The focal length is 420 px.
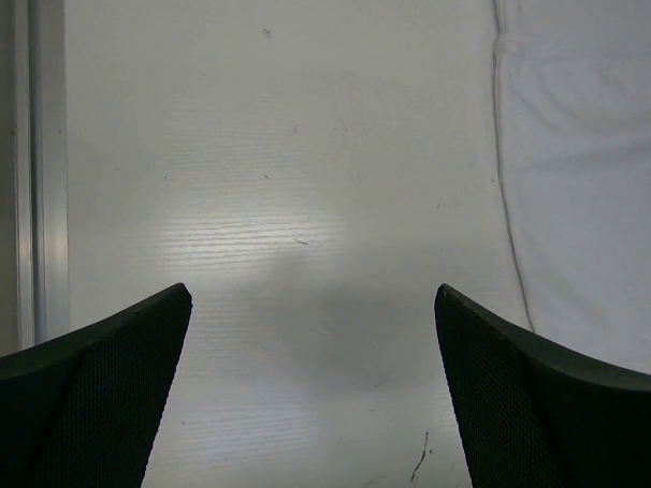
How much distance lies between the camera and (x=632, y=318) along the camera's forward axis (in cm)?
35.1

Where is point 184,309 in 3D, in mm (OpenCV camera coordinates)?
(-47, 22, 142)

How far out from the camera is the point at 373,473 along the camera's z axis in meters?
0.328

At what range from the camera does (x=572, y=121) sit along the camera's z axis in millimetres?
353

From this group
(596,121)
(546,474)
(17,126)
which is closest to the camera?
(546,474)

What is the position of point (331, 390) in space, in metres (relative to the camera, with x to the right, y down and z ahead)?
(0.005, 0.114, 0.327)

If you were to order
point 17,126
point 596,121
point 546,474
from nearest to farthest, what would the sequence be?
1. point 546,474
2. point 17,126
3. point 596,121

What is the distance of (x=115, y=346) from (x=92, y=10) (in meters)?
0.333

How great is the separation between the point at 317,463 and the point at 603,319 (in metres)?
0.263

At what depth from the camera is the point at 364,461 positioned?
327 millimetres

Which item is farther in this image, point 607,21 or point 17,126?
point 607,21

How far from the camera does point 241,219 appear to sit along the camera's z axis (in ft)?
1.073

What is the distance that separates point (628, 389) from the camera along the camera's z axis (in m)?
0.056

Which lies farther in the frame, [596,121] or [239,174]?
[596,121]

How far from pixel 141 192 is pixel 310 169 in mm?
131

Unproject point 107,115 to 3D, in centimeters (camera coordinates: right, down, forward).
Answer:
(-16.7, -9.9, 32.1)

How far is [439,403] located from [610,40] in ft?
1.122

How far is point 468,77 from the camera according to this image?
1.140 ft

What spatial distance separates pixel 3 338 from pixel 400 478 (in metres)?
0.319

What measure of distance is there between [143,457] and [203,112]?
27.3 centimetres

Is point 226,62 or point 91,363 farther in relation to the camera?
point 226,62

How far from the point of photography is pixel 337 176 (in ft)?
1.100

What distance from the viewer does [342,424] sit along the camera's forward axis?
327 mm
